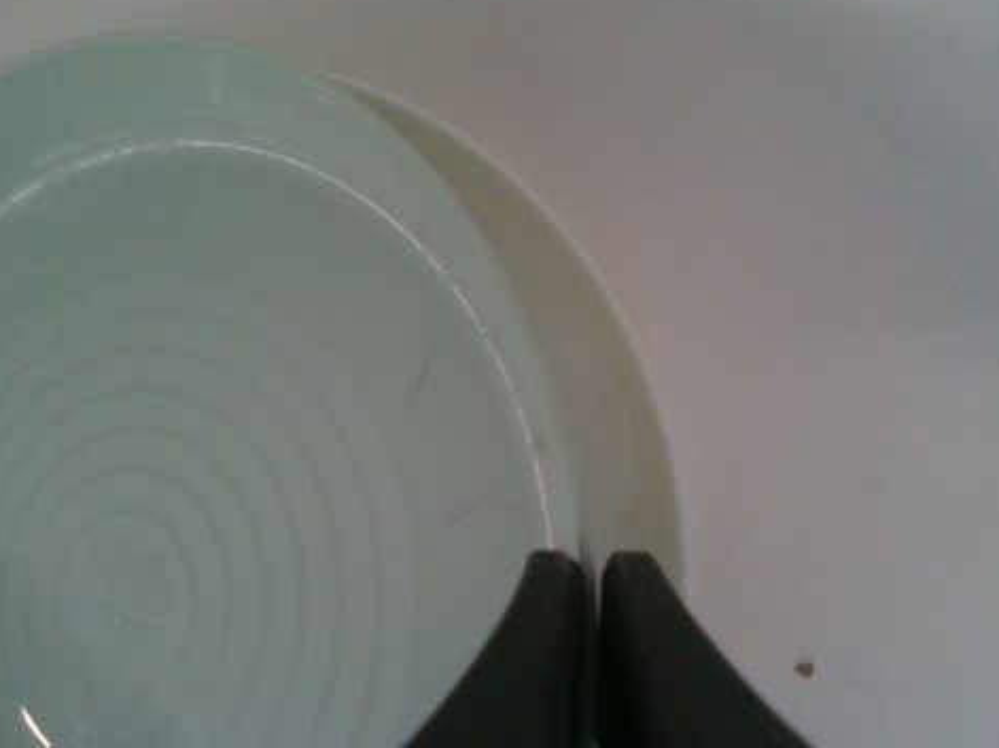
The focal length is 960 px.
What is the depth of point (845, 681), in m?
0.17
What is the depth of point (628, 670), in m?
0.09
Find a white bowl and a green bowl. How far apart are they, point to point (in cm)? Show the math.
White bowl: at (607, 410), depth ≈ 19.0 cm
Green bowl: at (179, 388), depth ≈ 19.5 cm
Gap across the image ≈ 8.7 cm
Depth gap = 19.5 - 19.0 = 0.5 cm
Straight-line distance = √(gap across the image² + depth gap²) = √(8.7² + 0.5²) = 8.7 cm
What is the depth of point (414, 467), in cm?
18.5
